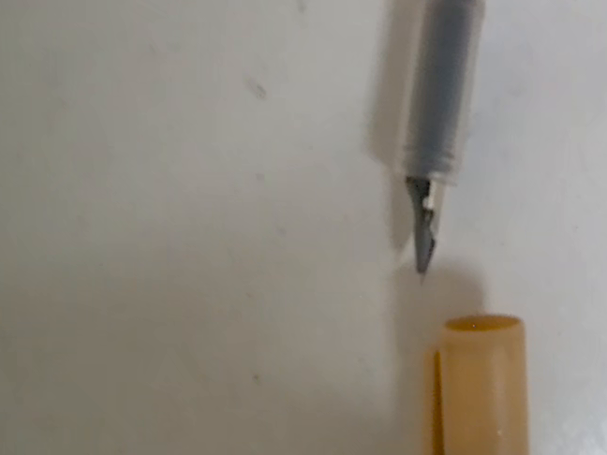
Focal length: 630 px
please estimate depth for the surface at column 372, row 238
Use inches. A rough figure will do. Digits only. 4
In this picture, how far from the camera is the surface at column 333, row 207 (inches)? A rough figure will do. Digits only. 4
3 inches — is the surface at column 537, row 301 closer than that to the camera? Yes or no? No.
What's the z-distance of the surface at column 351, row 364 from the camera (inches)? A rough figure will do. Digits only. 4
